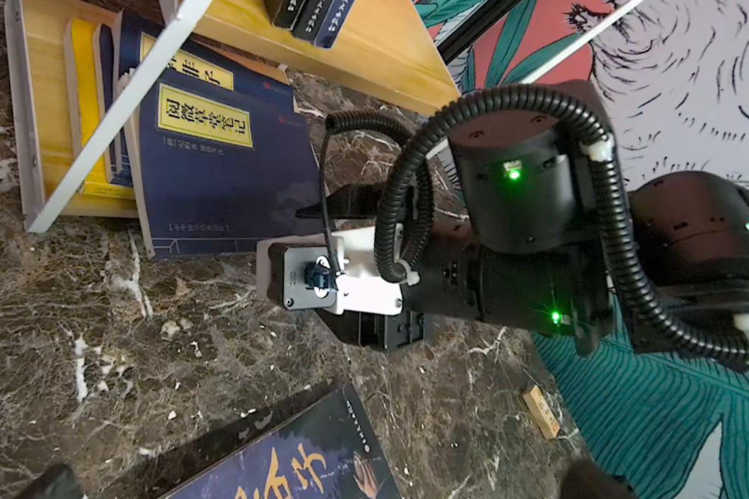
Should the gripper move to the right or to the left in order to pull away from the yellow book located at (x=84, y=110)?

right

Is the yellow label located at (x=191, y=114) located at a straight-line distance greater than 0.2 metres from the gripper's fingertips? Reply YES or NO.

YES

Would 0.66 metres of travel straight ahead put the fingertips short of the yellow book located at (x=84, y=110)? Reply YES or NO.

NO

